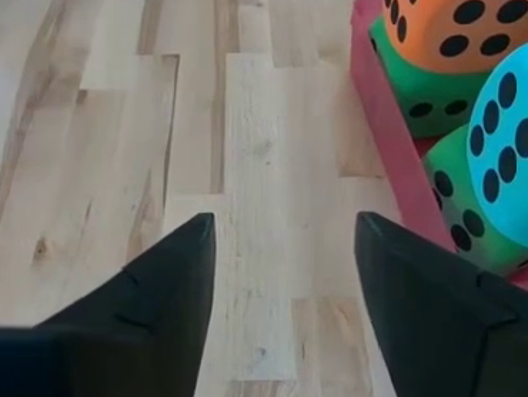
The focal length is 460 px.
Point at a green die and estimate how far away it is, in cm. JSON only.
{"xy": [497, 256], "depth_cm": 25.5}
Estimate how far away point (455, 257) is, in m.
0.080
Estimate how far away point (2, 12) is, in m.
0.479
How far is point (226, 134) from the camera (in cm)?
38.0
